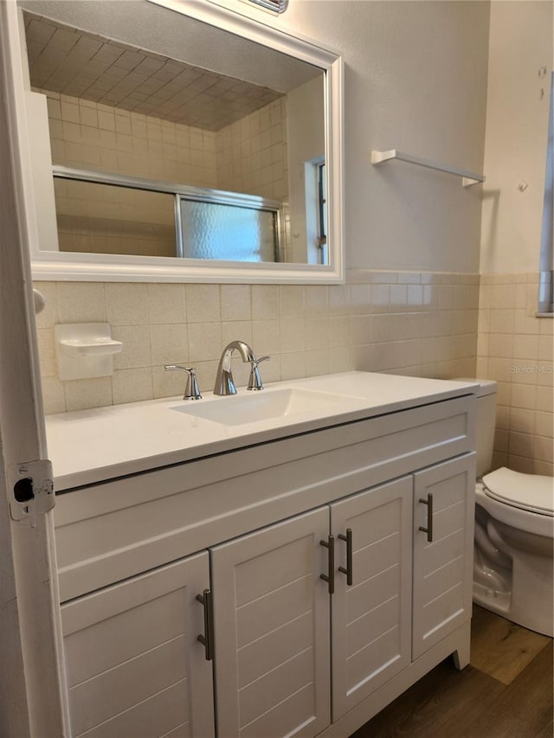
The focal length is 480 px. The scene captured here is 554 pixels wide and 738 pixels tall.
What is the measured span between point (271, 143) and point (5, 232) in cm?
129

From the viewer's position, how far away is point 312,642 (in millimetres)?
1043

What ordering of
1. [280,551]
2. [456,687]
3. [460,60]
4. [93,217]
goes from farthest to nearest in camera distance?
[460,60]
[456,687]
[93,217]
[280,551]

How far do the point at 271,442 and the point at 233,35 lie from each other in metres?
1.16

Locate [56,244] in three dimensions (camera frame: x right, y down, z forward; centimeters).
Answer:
(-51, -29, 111)

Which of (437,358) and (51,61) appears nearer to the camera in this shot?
(51,61)

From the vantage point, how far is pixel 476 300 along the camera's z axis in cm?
222

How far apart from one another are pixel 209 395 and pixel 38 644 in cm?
93

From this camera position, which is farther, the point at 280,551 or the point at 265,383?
the point at 265,383

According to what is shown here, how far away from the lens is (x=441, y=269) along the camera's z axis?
6.65 feet

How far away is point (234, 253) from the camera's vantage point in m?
1.40

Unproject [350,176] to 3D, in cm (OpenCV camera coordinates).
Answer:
(25, -66, 164)

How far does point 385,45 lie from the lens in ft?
5.57

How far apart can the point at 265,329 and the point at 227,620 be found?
0.84 m

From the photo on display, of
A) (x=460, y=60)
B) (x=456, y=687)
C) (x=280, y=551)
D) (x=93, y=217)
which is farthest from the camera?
(x=460, y=60)

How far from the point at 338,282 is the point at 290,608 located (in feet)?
3.38

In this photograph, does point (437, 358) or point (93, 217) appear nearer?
point (93, 217)

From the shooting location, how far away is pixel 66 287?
3.67 ft

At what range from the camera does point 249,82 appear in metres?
1.42

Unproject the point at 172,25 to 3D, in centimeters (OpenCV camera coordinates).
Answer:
(-27, -89, 124)

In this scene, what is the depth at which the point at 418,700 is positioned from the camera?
138 centimetres

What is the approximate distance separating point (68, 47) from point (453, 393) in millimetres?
1282

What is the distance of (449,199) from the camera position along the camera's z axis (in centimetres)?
203
